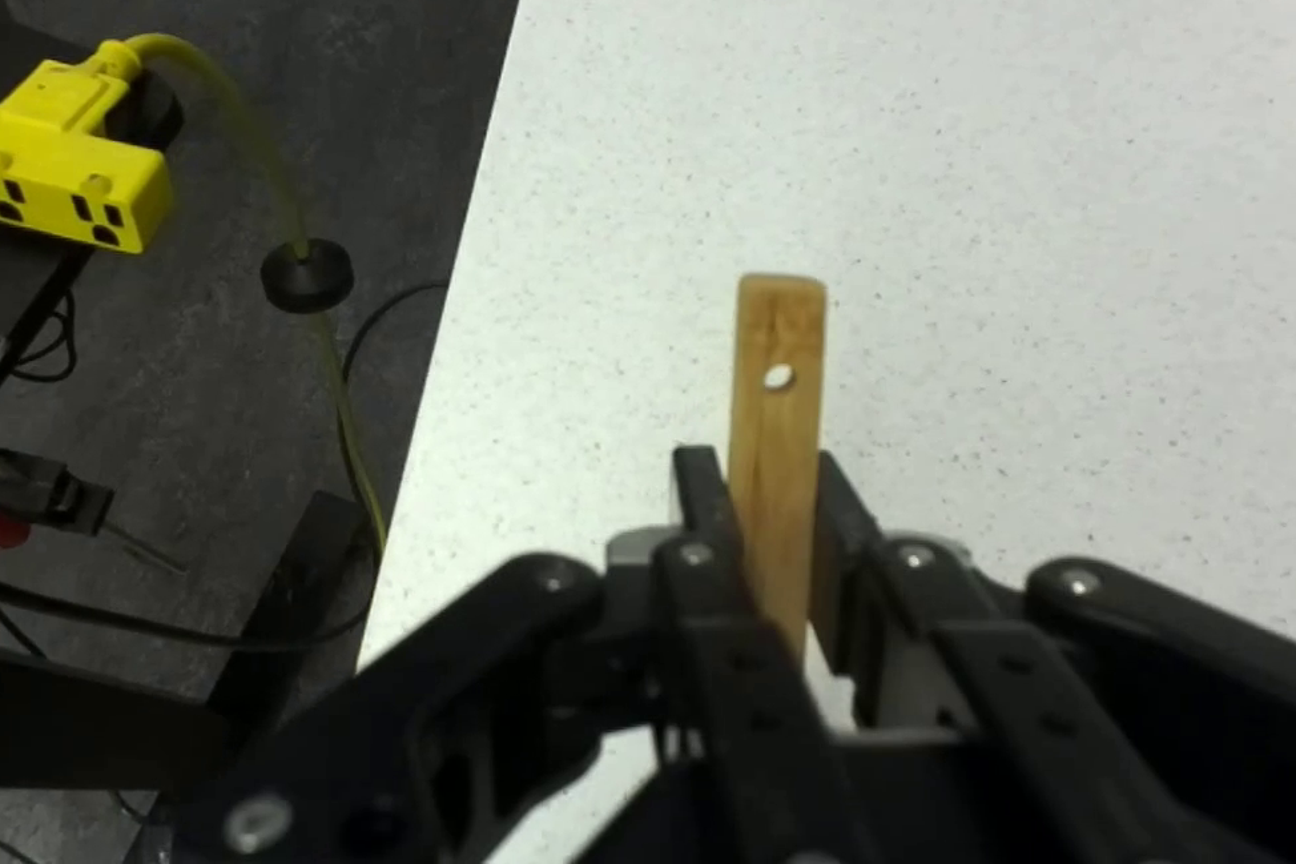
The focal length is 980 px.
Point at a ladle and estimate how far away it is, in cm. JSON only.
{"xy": [780, 438], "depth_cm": 14.7}
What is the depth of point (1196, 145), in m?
0.420
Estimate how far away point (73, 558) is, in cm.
118.9
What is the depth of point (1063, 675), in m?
0.096
